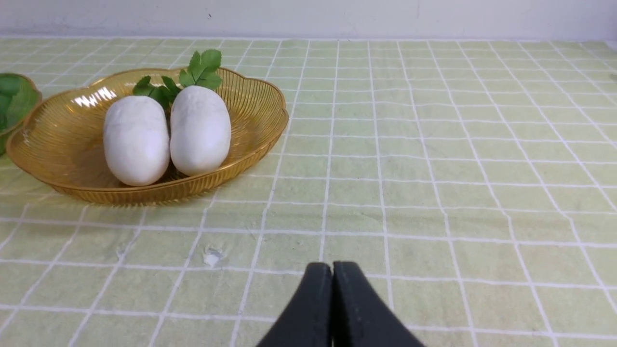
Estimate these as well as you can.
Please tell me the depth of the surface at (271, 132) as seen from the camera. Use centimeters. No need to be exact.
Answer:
About 43 cm.
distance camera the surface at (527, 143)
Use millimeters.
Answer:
Estimated at 448 mm.
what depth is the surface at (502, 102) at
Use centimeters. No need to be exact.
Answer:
It's roughly 53 cm from the lens.
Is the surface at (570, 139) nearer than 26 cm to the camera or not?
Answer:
No.
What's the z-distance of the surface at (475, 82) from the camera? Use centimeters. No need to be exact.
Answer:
The camera is 58 cm from the surface at (475, 82).
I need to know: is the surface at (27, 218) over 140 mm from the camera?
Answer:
Yes.
